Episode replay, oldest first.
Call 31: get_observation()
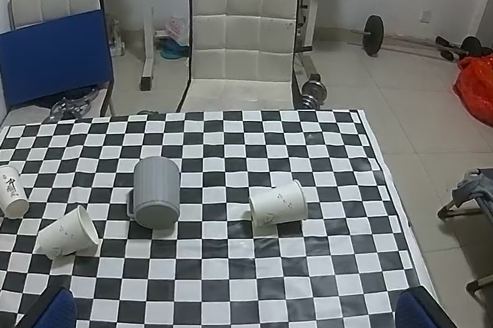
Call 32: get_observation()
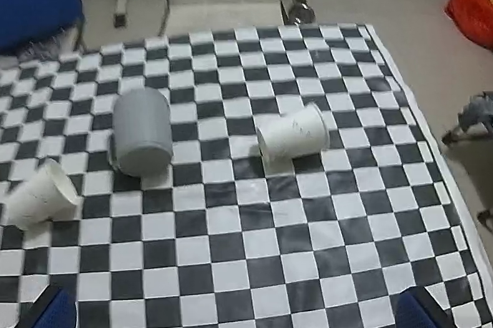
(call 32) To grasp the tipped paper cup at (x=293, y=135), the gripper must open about 60mm.
